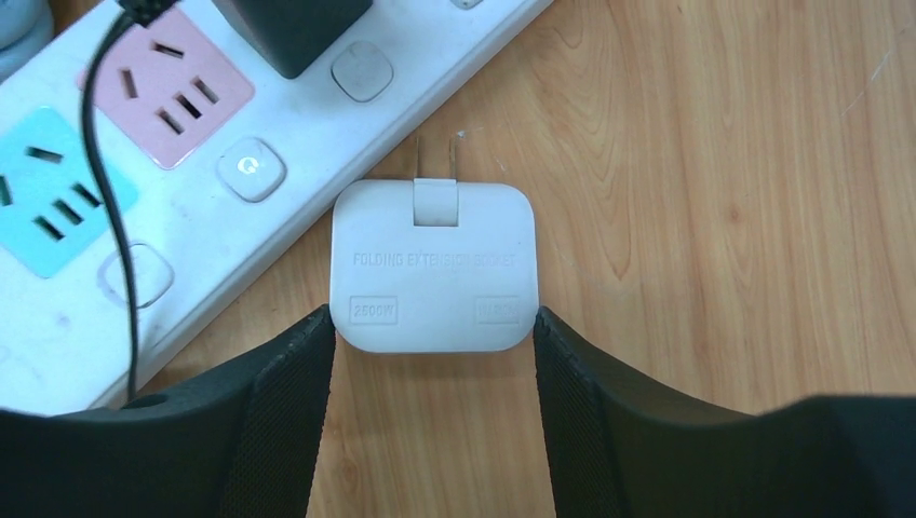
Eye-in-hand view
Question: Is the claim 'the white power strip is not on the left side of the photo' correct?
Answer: No

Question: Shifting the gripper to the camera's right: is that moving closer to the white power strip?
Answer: No

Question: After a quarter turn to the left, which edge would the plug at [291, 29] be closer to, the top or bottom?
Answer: Bottom

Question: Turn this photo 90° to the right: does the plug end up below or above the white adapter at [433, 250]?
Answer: Above

